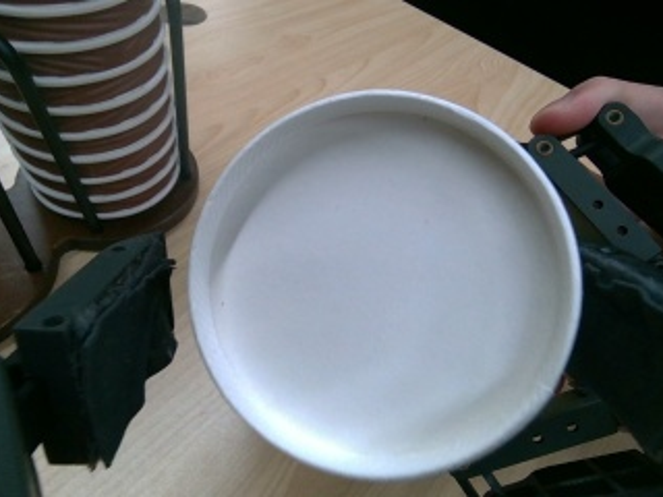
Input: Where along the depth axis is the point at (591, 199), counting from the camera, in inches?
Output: About 5.1 in.
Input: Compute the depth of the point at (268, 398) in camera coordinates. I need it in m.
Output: About 0.066 m.
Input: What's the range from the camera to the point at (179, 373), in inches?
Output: About 8.5 in.
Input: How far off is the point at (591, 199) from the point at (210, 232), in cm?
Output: About 11.1 cm.
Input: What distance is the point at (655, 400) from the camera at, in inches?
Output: About 3.1 in.
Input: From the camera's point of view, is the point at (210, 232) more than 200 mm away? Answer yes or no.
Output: No.
